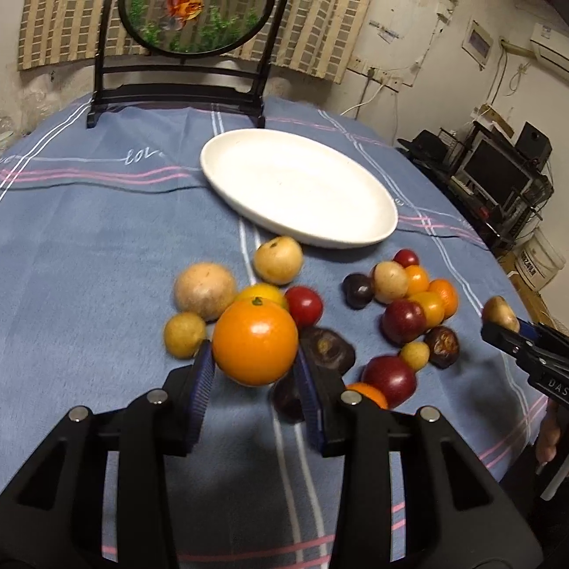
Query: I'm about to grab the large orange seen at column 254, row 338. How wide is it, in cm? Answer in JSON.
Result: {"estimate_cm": 3.5}
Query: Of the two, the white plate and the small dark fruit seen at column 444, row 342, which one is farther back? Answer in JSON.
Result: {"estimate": "white plate"}
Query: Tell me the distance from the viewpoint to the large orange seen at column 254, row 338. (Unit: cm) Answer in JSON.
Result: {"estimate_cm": 9.7}
